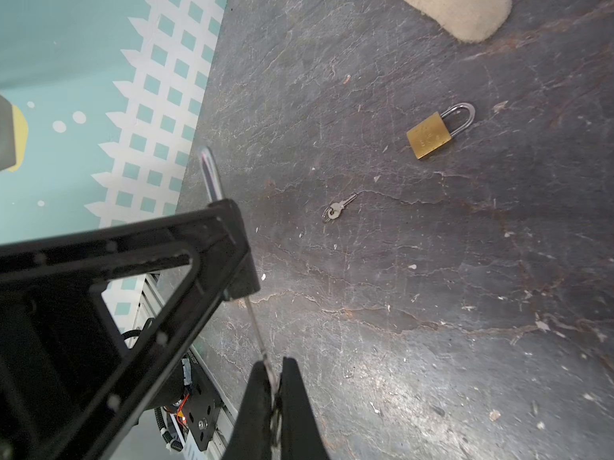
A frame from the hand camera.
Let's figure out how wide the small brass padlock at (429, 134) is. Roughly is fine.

2 cm

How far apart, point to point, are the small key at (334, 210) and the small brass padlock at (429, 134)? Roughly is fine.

10 cm

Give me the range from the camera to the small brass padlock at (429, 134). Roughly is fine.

19 cm

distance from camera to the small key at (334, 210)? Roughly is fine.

26 cm

